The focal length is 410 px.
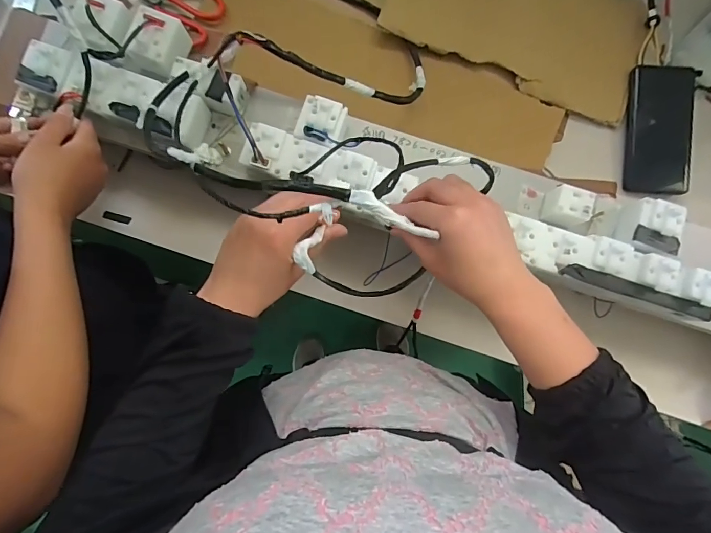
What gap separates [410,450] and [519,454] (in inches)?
5.82

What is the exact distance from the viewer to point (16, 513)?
0.842 ft

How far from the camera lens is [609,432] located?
0.292m

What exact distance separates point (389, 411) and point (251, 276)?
0.522 ft

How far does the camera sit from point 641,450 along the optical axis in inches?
11.26

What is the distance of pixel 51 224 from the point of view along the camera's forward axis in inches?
14.20

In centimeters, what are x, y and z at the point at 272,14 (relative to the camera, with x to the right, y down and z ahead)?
(-11.1, -33.8, 54.3)

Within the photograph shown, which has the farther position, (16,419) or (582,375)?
(582,375)

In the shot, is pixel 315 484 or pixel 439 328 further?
pixel 439 328

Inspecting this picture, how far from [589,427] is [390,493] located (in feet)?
0.602

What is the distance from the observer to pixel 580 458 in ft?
1.002

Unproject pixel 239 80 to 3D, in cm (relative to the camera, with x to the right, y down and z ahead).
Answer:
(-12.1, -19.5, 42.4)

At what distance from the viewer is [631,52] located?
54.8 centimetres

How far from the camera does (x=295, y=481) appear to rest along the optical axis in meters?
0.210

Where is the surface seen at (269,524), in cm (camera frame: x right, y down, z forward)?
(-4.0, 11.9, 18.8)

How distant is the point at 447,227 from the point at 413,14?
1.179 feet

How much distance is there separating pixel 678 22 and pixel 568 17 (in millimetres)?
143

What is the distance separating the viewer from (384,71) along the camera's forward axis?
0.538 meters

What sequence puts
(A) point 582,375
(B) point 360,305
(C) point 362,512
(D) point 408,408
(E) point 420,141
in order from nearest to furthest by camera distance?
(C) point 362,512, (A) point 582,375, (D) point 408,408, (E) point 420,141, (B) point 360,305

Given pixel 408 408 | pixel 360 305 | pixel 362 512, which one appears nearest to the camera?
pixel 362 512

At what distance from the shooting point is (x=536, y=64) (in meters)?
0.545

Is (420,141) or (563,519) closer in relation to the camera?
(563,519)

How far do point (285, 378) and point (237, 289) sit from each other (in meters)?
0.153
